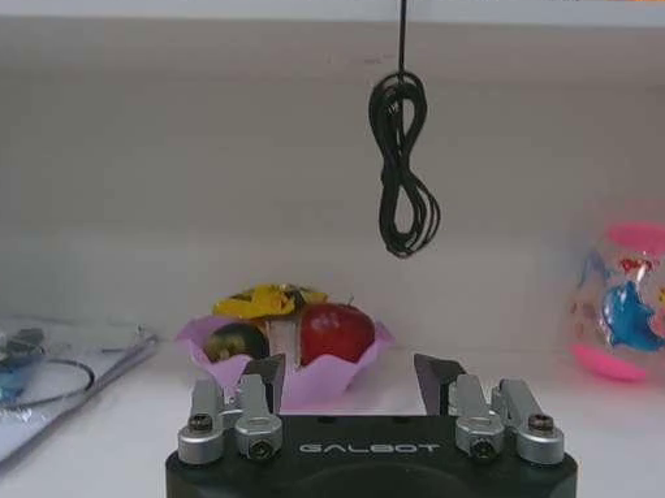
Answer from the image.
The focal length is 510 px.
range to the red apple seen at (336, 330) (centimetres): 50.6
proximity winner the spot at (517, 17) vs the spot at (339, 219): spot at (517, 17)
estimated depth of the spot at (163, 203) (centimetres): 62.8
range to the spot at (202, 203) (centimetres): 62.7
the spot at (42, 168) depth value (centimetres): 62.4
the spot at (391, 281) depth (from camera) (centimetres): 63.7
